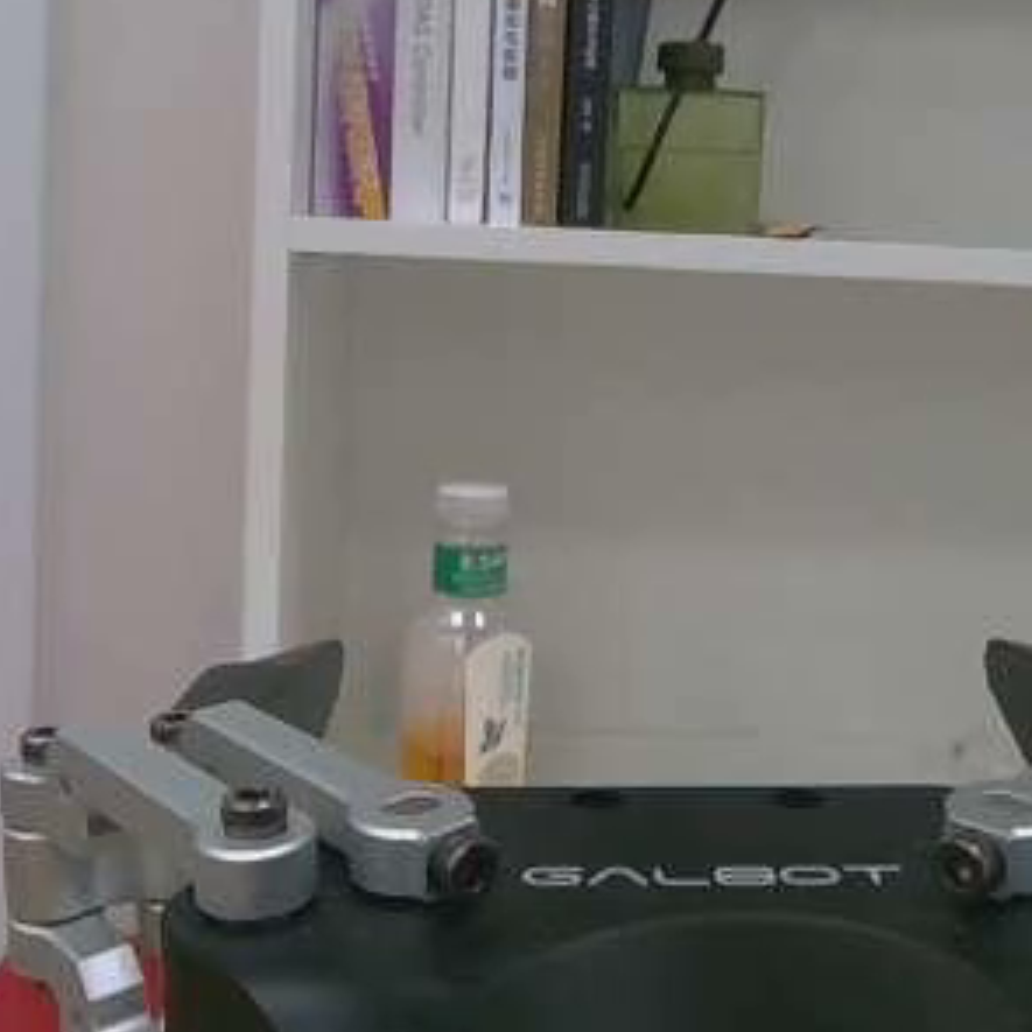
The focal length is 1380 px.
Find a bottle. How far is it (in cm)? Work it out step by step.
Pixel: (463, 718)
Edge pixels: (407, 634), (519, 634)
Size in the image = 519 - 407 = 112 px
True size ≈ 6.1 cm
Depth = focal length · true size / size in the image = 1380 · 6.1 / 112 = 75.2 cm
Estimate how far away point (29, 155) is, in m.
0.926
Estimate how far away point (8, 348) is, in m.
0.935
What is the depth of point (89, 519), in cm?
95.7
